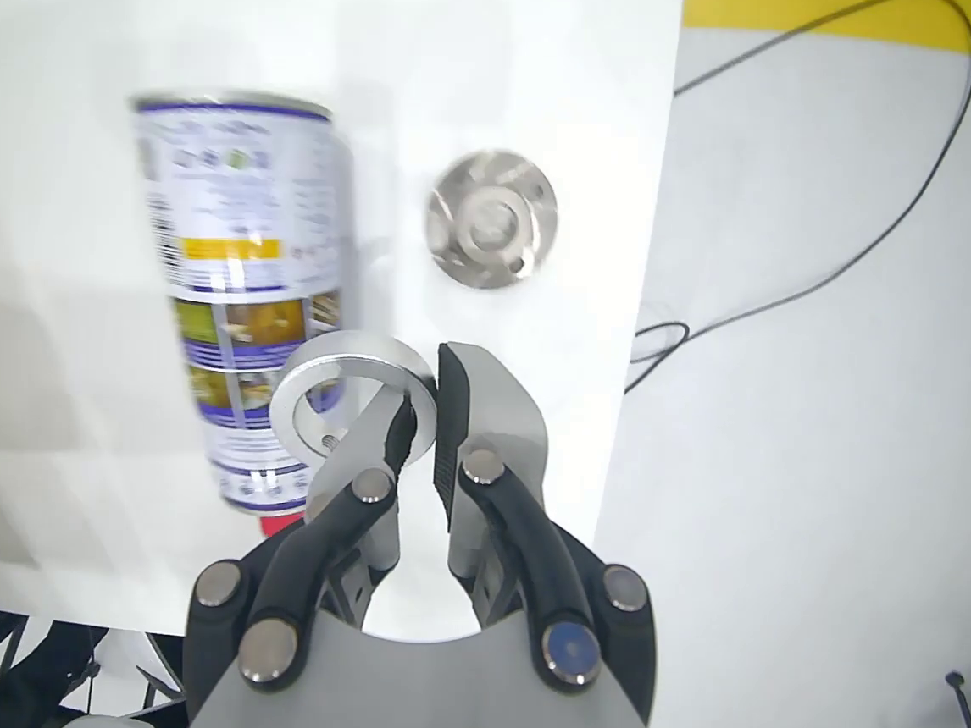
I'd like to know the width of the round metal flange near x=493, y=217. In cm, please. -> 5.6 cm
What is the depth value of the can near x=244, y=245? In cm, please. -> 13.0 cm
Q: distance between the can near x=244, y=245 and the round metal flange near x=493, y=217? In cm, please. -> 9.5 cm
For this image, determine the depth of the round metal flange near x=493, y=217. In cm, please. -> 16.8 cm
